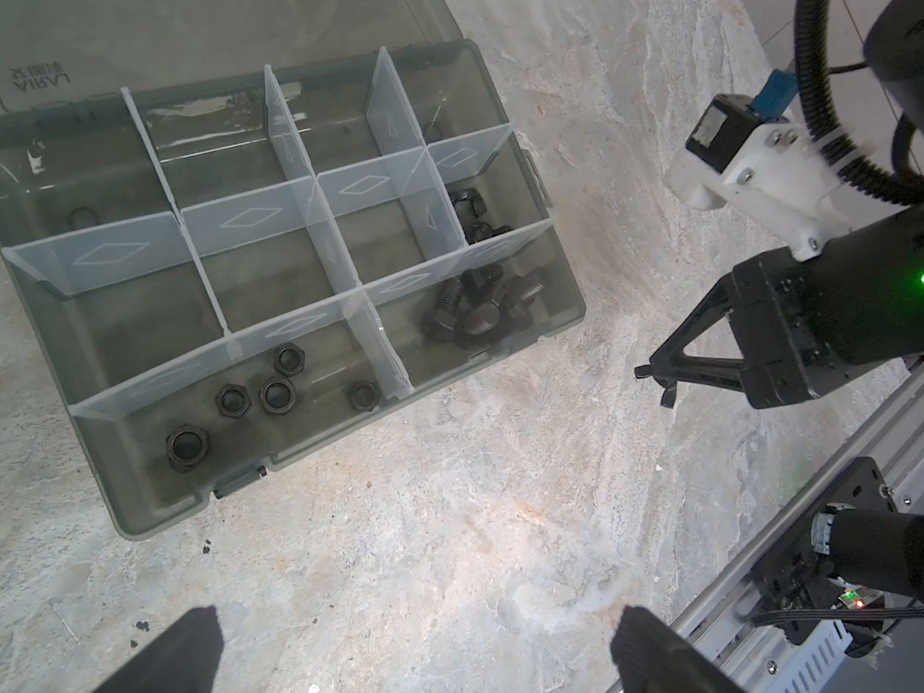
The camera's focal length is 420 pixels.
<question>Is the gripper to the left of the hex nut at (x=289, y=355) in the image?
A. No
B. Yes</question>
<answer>A</answer>
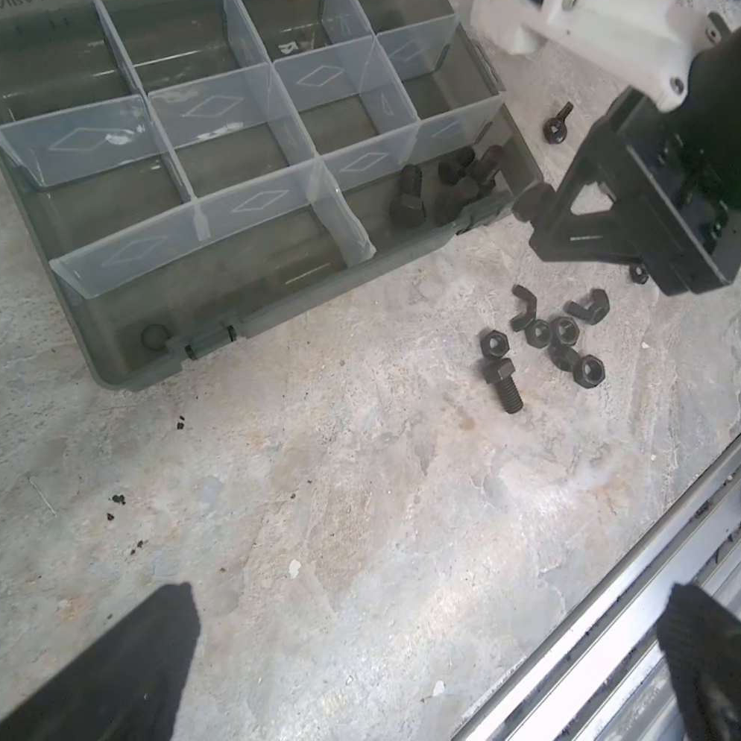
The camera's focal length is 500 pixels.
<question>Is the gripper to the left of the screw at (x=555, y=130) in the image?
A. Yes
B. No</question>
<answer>A</answer>
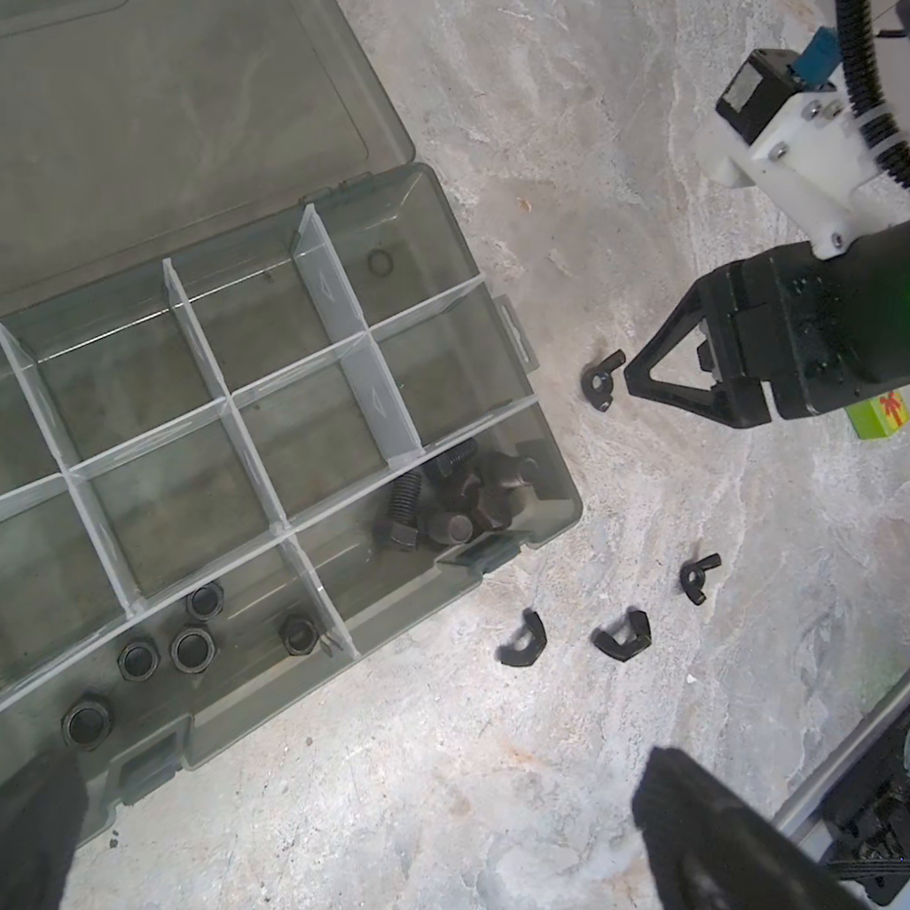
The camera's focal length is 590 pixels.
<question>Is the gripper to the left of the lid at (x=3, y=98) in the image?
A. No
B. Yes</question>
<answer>A</answer>
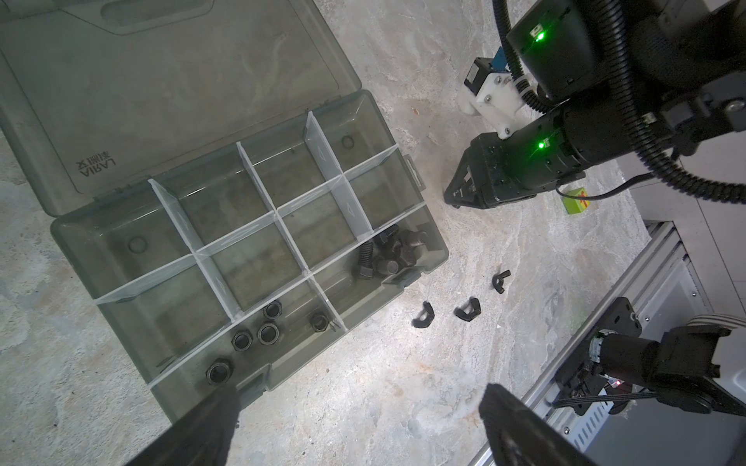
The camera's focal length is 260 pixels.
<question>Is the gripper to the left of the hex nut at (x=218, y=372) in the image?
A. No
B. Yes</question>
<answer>A</answer>
